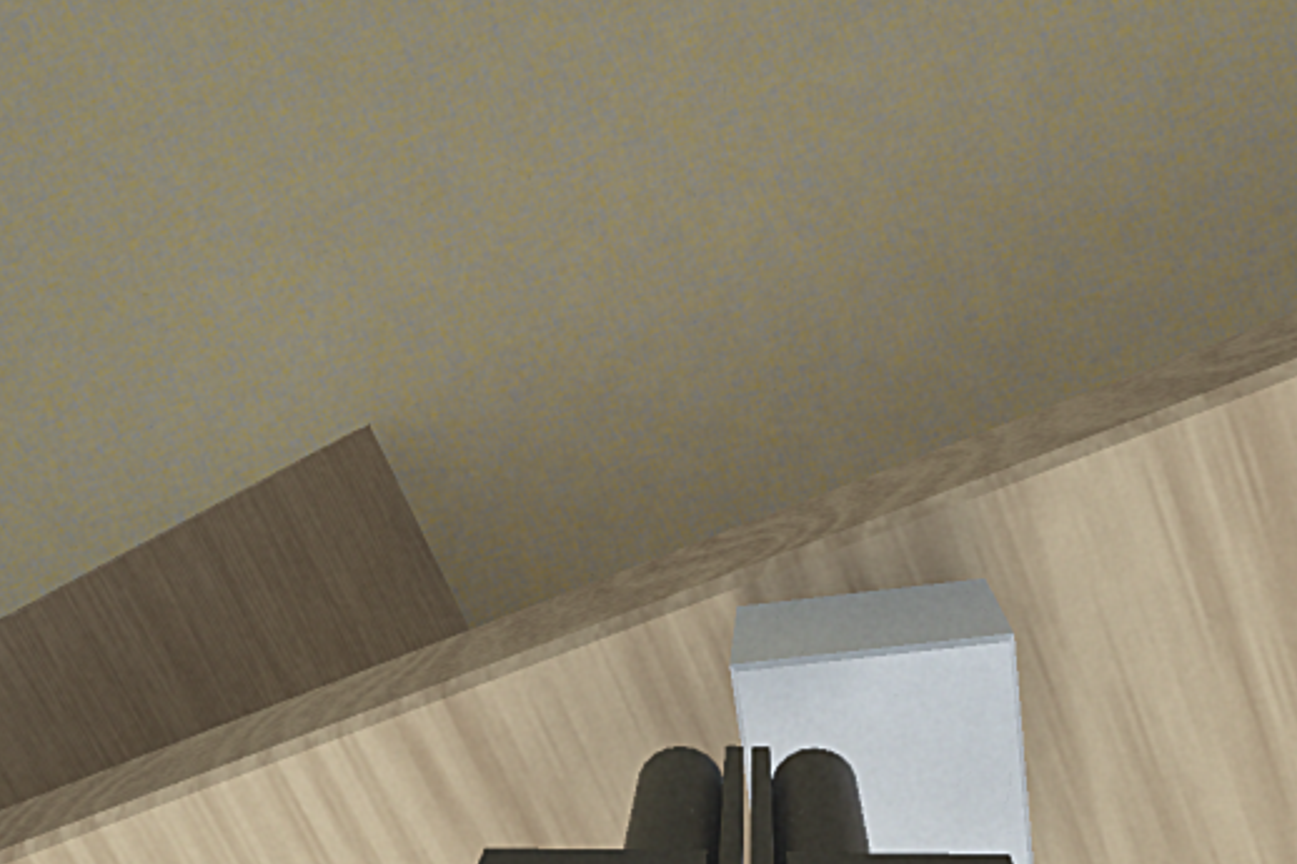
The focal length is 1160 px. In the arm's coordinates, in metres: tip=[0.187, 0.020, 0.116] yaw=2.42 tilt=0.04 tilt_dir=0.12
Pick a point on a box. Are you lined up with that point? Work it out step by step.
Box: at (897, 709)
Spot straight below the gripper: (753, 734)
Gap right in the picture ~ 0.019 m
Gap up in the picture ~ 0.004 m
Picture right, in the arm's axes = (cos(yaw), sin(yaw)) = (cos(2.42), sin(2.42)) = (-0.751, 0.661)
Picture up, in the arm's axes = (-sin(yaw), cos(yaw)) = (-0.661, -0.751)
Move = gap right * picture right + gap up * picture up = 0.019 * (-0.751, 0.661) + 0.004 * (-0.661, -0.751) = (-0.017, 0.010) m
Goal = tip + move = (0.187, 0.020) + (-0.017, 0.010) = (0.170, 0.030) m
Length of the move = sqrt((-0.017)**2 + 0.010**2) = 0.01972 m
Lined up (within 0.02 m)? 0.01972 < 0.02, so yes
